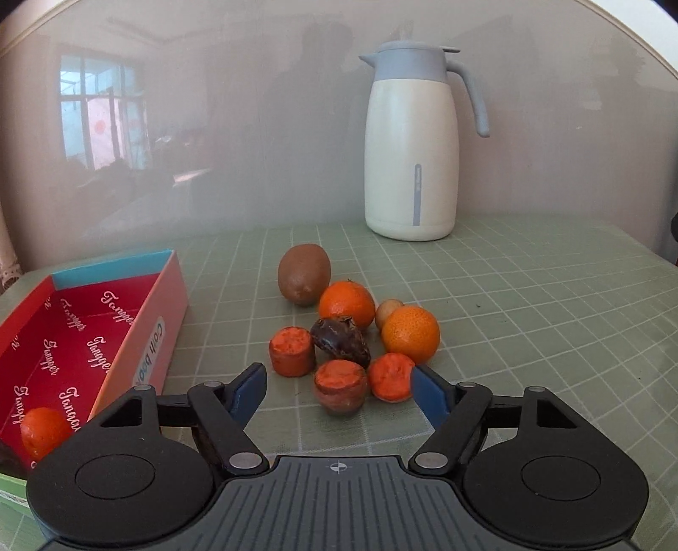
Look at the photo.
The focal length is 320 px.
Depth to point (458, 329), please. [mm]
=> 235 millimetres
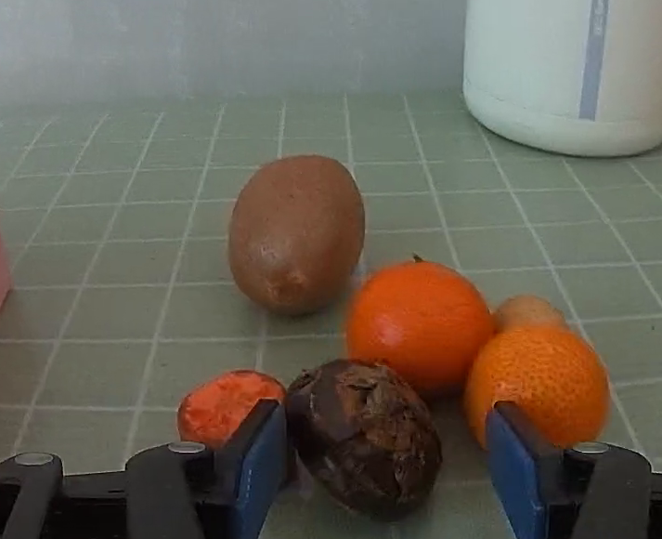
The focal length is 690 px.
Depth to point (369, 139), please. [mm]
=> 359 millimetres
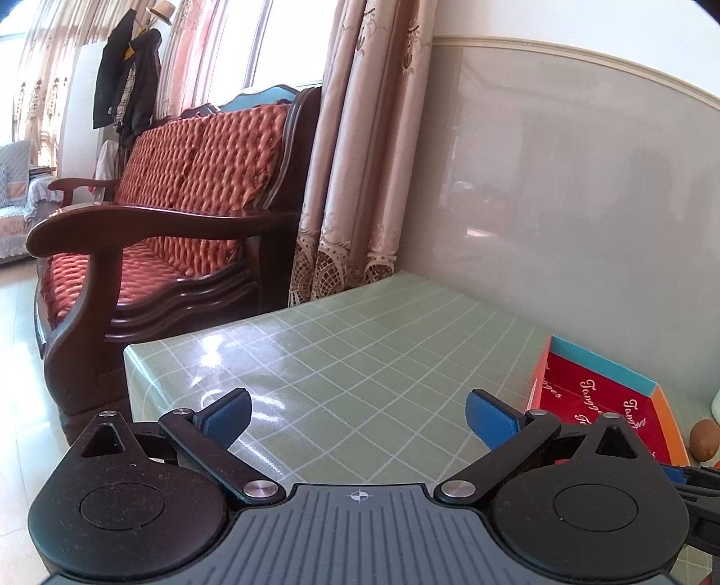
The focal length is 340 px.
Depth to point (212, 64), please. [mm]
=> 1236 millimetres
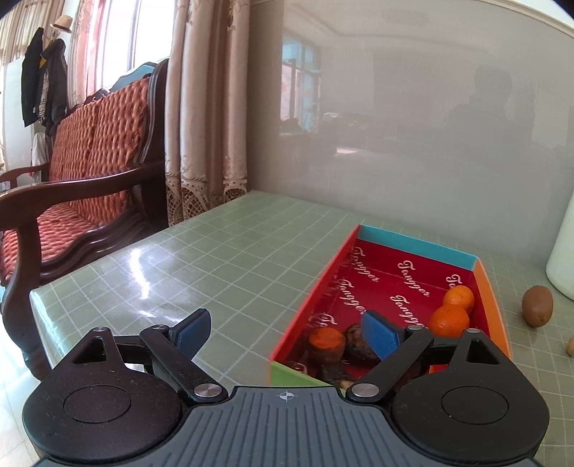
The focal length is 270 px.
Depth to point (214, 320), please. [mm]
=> 239 millimetres
